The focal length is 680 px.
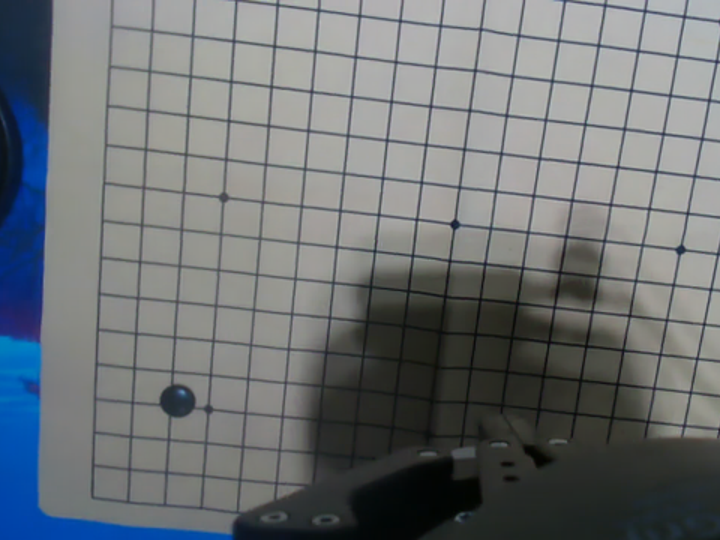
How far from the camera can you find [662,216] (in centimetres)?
40.9

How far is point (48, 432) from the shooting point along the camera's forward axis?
0.444m

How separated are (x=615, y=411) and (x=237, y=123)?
29.8 centimetres

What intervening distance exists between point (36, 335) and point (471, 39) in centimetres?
32.1

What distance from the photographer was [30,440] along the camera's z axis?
445 millimetres

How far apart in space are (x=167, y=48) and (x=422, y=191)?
170 millimetres

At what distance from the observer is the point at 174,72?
40.4 centimetres

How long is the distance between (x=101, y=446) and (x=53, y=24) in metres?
0.258

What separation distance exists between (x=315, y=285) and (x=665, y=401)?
23.6 cm

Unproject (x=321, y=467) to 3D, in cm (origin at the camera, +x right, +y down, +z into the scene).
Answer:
(-2.5, 12.9, 44.3)

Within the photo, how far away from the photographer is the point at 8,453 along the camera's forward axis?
44.7 centimetres

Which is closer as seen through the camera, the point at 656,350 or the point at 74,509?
the point at 656,350

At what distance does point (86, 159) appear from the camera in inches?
16.32

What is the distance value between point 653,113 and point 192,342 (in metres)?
0.314

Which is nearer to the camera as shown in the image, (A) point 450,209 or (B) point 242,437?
(A) point 450,209

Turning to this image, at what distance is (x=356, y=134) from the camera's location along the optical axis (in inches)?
16.00

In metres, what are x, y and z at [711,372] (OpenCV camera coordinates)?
(0.224, 0.066, 0.425)

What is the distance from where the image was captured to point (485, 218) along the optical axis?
412 millimetres

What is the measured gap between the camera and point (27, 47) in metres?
0.405

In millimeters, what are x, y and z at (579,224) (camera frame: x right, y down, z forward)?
(135, -28, 411)
